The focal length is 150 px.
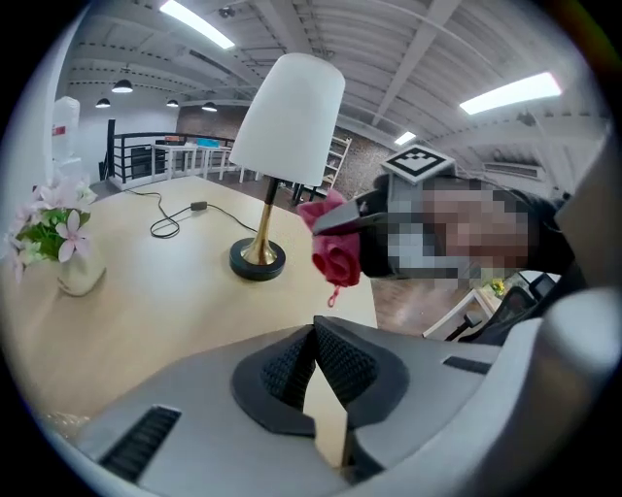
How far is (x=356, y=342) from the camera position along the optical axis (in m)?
0.069

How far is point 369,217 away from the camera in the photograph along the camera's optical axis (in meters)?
0.152

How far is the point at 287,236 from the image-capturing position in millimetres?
482

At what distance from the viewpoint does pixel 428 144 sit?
283.3 centimetres

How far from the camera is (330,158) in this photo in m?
4.208

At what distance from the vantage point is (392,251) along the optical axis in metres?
0.133

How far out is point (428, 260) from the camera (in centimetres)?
10.6

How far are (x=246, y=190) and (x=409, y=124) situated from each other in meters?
4.295

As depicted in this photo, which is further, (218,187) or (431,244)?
(218,187)

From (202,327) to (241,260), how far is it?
0.149 metres

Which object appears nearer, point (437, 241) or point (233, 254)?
point (437, 241)

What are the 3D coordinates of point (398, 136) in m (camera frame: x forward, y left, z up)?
(3.370, -2.585, 3.254)

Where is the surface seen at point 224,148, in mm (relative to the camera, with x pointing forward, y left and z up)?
(2702, 1998, 2244)

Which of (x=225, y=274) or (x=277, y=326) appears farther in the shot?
(x=225, y=274)

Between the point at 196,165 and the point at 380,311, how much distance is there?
464.0cm

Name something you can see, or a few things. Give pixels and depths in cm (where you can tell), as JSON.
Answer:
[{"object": "thin stem", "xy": [265, 219], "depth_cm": 27.8}, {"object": "wide shade", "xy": [289, 116], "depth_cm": 14.1}, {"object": "small vase", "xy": [80, 273]}]

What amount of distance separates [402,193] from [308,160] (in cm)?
12.5

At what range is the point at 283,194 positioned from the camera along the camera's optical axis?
3.566 meters
